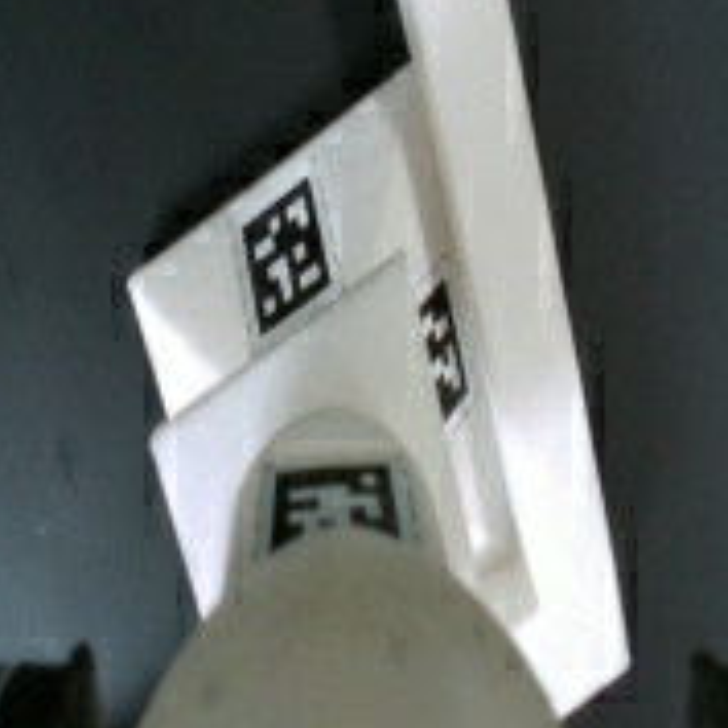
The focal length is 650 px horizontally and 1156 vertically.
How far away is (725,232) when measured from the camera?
0.637 feet

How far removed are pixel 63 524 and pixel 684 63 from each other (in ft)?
0.65

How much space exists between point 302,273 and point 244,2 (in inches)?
1.84

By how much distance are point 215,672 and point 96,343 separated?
0.14m

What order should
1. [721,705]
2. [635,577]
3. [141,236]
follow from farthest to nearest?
[635,577] > [141,236] > [721,705]

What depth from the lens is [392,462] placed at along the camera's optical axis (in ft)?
0.38

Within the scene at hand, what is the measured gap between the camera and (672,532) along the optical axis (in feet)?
0.68

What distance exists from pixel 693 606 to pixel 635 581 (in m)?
0.02

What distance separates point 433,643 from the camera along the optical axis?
6.4cm

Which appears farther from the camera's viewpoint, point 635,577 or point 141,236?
point 635,577

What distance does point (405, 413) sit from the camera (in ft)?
0.43

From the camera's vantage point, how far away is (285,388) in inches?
5.09

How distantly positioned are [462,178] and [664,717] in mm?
131

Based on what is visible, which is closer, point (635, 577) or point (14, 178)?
point (14, 178)

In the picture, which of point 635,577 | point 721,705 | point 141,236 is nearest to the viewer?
point 721,705

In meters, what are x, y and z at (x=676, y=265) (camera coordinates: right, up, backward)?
(0.092, 0.016, -0.195)

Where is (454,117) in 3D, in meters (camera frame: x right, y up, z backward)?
(0.021, 0.033, -0.155)

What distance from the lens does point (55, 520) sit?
0.20m

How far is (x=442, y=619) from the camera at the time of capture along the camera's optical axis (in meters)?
0.07

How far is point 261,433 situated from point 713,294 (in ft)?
0.47

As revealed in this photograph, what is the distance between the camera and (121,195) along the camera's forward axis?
0.18 meters

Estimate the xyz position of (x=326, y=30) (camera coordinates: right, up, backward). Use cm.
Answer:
(-1.0, 5.2, -18.0)
